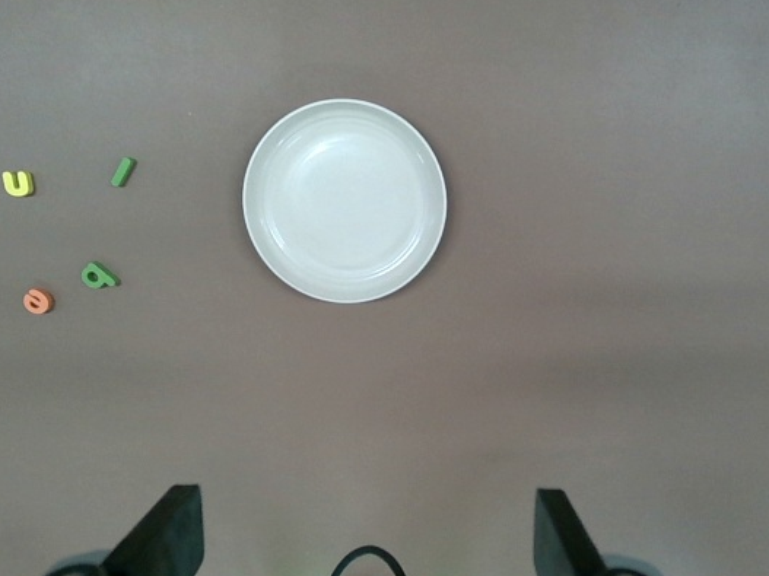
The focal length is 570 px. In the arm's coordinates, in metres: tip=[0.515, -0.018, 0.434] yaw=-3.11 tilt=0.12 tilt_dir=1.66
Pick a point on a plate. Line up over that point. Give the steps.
Plate: pixel (343, 194)
Going straight down, the gripper lands at: (392, 256)
Offset right in the image ≈ -0.049 m
Offset up in the image ≈ 0.064 m
Image right, in the arm's axes = (cos(yaw), sin(yaw)) = (cos(-3.11), sin(-3.11)) = (-1.000, -0.032)
Image up, in the arm's axes = (-sin(yaw), cos(yaw)) = (0.032, -1.000)
Move = offset right × image right + offset up × image up = -0.049 × (-1.000, -0.032) + 0.064 × (0.032, -1.000) = (0.051, -0.062) m
New position = tip + move = (0.515, -0.018) + (0.051, -0.062) = (0.566, -0.080) m
Length of the move = √(0.051² + (-0.062)²) = 0.080 m
Lined up before moving (within 0.02 m)? 0.080 ≥ 0.02, so no
